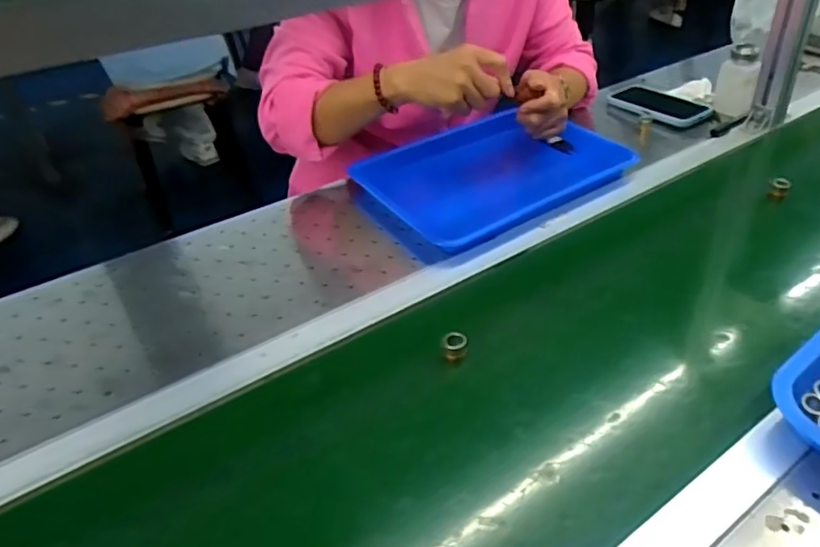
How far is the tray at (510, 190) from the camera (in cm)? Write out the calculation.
Edges: (348, 172), (638, 159)
Actual span ≈ 38.7 cm
Apparent span = √((638 − 348)² + (172 − 159)²) = 290 px
Focal length ≈ 590 px
Depth = focal length × actual span ÷ apparent span = 590 × 38.7 ÷ 290 = 78.7 cm
